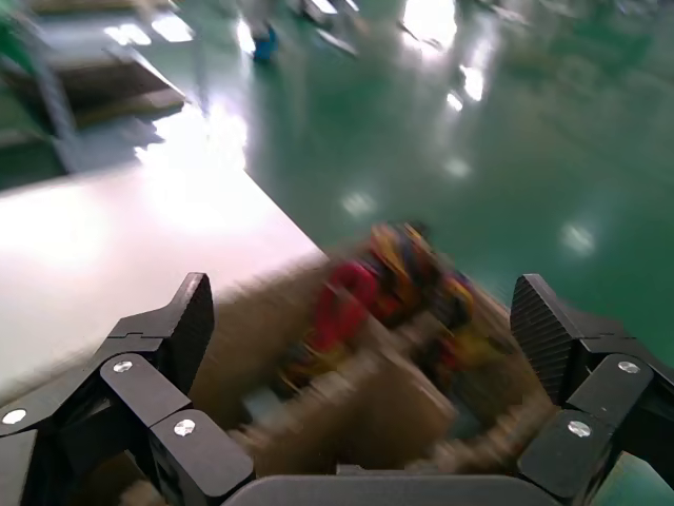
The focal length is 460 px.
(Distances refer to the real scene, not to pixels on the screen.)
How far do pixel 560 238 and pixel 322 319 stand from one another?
204.4cm

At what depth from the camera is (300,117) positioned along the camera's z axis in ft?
9.221

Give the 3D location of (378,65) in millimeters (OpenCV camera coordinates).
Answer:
(317, -1433, 3533)

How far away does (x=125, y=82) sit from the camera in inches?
76.52

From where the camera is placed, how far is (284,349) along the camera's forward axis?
444mm

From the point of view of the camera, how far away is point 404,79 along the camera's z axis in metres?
3.358

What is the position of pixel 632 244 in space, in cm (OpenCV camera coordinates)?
(140.8, -4.3, 219.0)

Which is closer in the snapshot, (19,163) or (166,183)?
(166,183)

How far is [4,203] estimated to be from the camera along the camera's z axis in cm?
86.9

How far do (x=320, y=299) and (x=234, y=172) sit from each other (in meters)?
0.653

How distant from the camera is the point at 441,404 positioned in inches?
13.55

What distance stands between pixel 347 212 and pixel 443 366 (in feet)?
5.777

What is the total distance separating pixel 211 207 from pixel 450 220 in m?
1.490

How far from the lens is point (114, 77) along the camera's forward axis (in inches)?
75.15

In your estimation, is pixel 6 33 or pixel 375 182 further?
pixel 375 182

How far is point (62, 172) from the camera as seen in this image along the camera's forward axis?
6.754 feet

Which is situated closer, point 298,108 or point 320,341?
point 320,341
